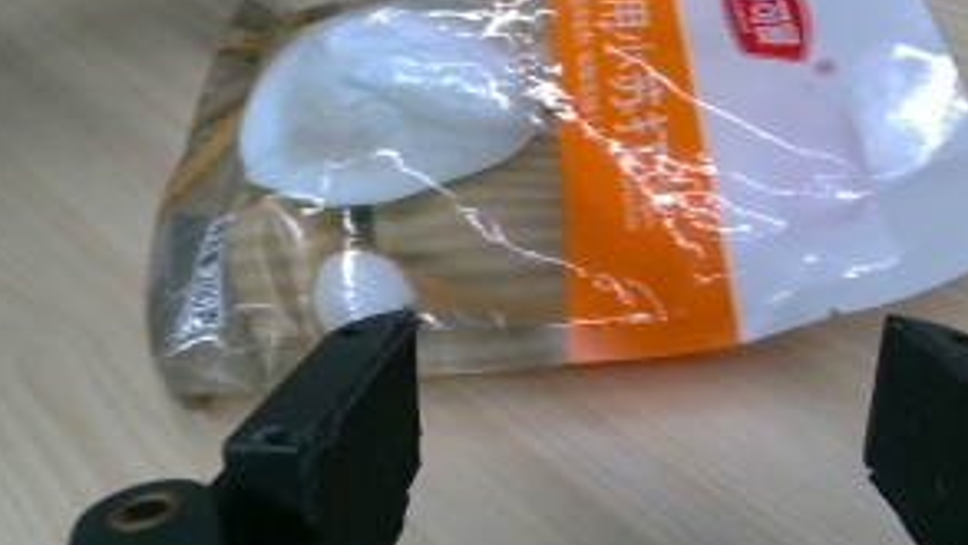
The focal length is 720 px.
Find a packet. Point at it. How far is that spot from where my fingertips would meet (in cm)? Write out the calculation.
Where the fingertips would meet: at (630, 345), depth ≈ 11.2 cm
Packet: at (626, 146), depth ≈ 18.3 cm
Ahead = object depth - fingertip depth = 18.3 - 11.2 = 7.1 cm
Right of the fingertips ≈ 0.4 cm
Down from the fingertips ≈ -4.6 cm
Total distance = √(ahead² + right² + down²) = √(7.1² + 0.4² + (-4.6)²) = 8.5 cm
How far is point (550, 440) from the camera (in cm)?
15.7
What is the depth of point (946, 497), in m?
0.081
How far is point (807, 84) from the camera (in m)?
0.182
